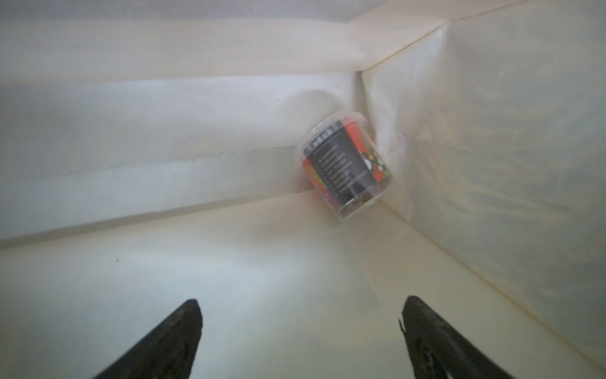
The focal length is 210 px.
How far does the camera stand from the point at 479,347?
177 millimetres

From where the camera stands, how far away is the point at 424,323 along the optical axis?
79 millimetres

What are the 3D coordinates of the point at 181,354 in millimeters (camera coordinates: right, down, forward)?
(-46, 59, 81)

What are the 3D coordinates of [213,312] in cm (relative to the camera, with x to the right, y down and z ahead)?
(-7.2, 9.4, 17.2)

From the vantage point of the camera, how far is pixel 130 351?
0.064 metres

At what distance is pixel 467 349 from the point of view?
0.213 feet

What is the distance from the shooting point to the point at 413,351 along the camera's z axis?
0.284ft

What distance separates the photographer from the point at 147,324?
0.162 metres

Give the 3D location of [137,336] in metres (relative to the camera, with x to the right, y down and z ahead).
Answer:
(-0.123, 0.104, 0.159)

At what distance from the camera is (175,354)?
7.8 centimetres

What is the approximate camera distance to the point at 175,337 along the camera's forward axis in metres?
0.077

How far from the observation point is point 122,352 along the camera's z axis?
6.12 inches
